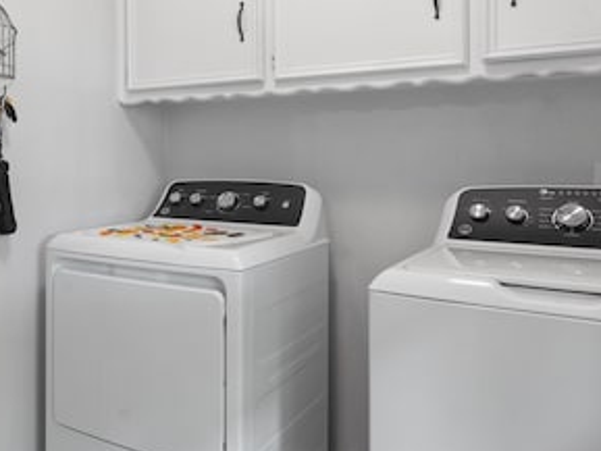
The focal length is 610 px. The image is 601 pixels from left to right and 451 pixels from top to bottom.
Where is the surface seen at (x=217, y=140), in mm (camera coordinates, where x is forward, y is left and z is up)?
(2350, 333, 333)

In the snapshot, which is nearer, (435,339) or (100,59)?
(435,339)

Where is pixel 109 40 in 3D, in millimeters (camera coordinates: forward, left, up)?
(2073, 689, 666)

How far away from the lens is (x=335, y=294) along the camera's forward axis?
2226 millimetres

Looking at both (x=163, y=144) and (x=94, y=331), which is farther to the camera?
(x=163, y=144)

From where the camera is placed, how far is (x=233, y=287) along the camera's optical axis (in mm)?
1517

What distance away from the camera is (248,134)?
230 centimetres

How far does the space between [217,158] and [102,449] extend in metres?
1.13

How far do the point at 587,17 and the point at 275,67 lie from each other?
80 centimetres

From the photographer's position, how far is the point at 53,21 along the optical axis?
5.97ft

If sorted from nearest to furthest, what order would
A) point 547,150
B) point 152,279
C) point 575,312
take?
point 575,312, point 152,279, point 547,150

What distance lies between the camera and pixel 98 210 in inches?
81.5

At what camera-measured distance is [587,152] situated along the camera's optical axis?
1.93 metres

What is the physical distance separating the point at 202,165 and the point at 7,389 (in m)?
1.09

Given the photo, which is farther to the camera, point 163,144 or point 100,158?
point 163,144

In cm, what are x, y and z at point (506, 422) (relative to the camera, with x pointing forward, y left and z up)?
(126, -36, -36)

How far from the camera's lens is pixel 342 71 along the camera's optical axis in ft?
5.91

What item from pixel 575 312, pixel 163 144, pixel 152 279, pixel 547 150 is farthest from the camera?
pixel 163 144

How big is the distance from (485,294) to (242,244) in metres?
0.64

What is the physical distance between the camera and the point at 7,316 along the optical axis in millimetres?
1721

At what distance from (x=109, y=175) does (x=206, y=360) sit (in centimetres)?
89

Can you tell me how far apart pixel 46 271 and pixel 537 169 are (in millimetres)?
1505

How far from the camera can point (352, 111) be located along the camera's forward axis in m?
2.17
